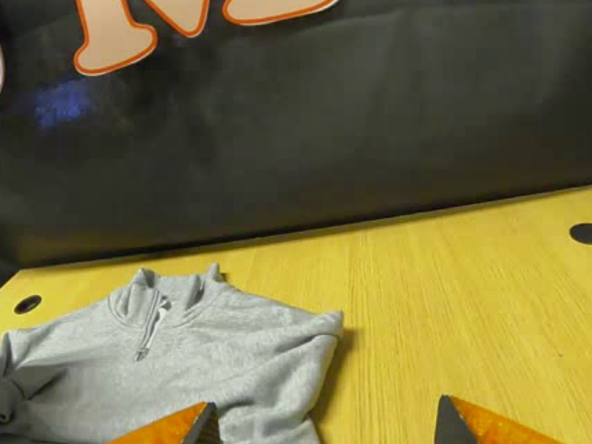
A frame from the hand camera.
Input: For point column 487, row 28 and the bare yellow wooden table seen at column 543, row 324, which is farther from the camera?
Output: point column 487, row 28
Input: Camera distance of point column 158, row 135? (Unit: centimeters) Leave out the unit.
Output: 62.2
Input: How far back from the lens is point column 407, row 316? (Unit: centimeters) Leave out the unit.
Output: 44.6
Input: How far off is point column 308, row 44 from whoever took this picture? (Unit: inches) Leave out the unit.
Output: 21.6
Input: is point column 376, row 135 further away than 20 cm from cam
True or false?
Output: true
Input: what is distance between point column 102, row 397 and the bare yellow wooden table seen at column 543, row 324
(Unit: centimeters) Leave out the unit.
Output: 46.0
